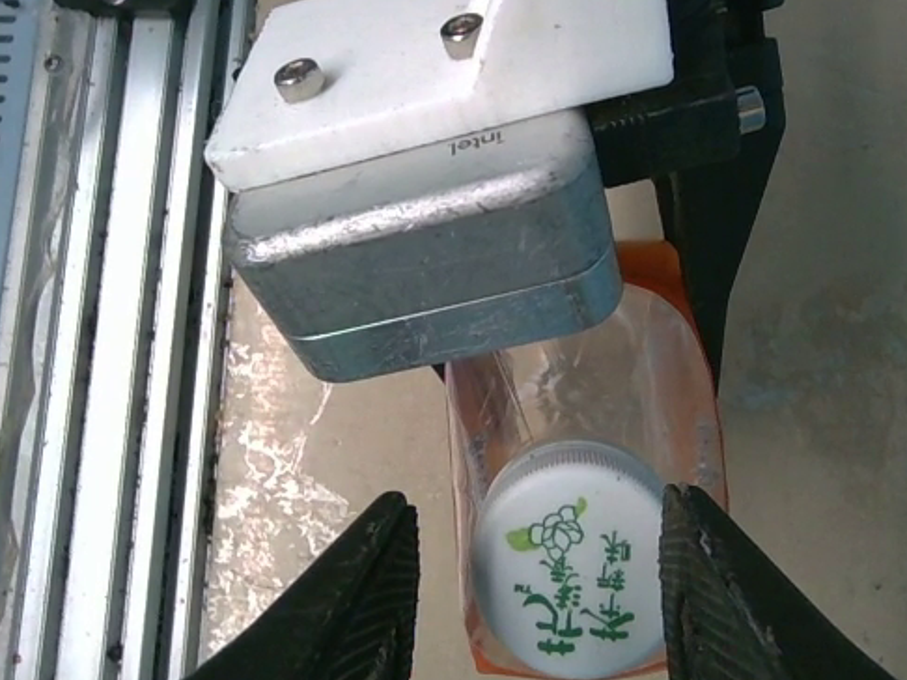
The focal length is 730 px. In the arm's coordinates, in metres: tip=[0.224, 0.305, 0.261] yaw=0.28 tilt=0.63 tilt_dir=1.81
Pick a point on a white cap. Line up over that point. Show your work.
White cap: pixel (570, 578)
Spot straight below the gripper: (539, 525)
Gap right in the picture ≈ 0.003 m
Gap up in the picture ≈ -0.007 m
Picture right, in the arm's axes = (cos(yaw), sin(yaw)) = (cos(0.28), sin(0.28)) = (0.961, 0.276)
Picture up, in the arm's axes = (-sin(yaw), cos(yaw)) = (-0.276, 0.961)
Move = gap right × picture right + gap up × picture up = 0.003 × (0.961, 0.276) + (-0.007) × (-0.276, 0.961) = (0.005, -0.006) m
New position = tip + move = (0.224, 0.305) + (0.005, -0.006) = (0.229, 0.299) m
Distance to move = √(0.005² + (-0.006)²) = 0.008 m
Lined up before the move (within 0.02 m)? 0.008 < 0.02, so yes
